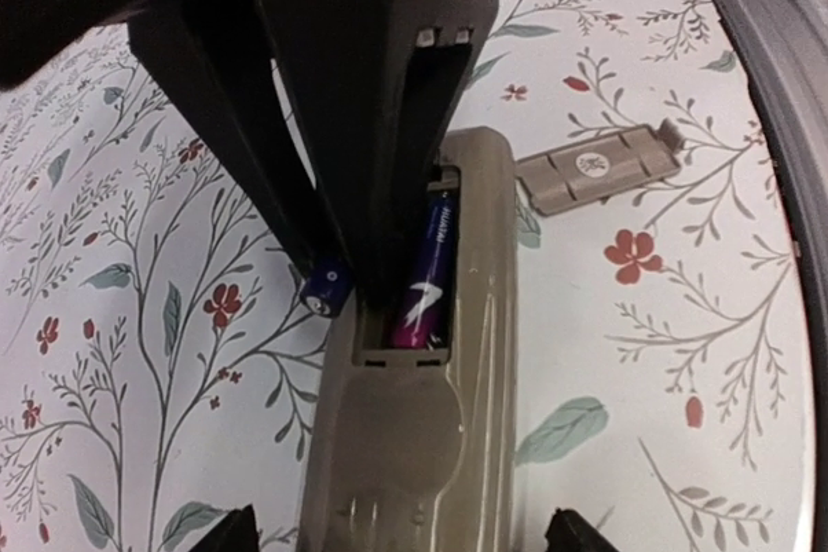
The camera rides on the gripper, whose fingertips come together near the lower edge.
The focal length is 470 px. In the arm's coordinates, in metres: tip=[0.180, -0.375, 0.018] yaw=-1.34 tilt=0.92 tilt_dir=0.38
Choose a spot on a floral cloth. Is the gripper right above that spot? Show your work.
Floral cloth: pixel (143, 347)
Spot straight below the gripper: (402, 534)
Gap right in the image: about -0.097 m
Gap up in the image: about 0.056 m
Image right, in the arm's axes = (cos(yaw), sin(yaw)) = (cos(-1.34), sin(-1.34)) = (0.229, -0.973)
Image up, in the arm's axes = (-sin(yaw), cos(yaw)) = (0.973, 0.229)
Move = gap right * image right + gap up * image up = -0.097 * (0.229, -0.973) + 0.056 * (0.973, 0.229) = (0.032, 0.107) m
Target = tip + move = (0.180, -0.375) + (0.032, 0.107) = (0.212, -0.268) m
Length of the move = sqrt(0.032^2 + 0.107^2) = 0.112 m
Lined up (within 0.02 m)? 0.112 >= 0.02, so no
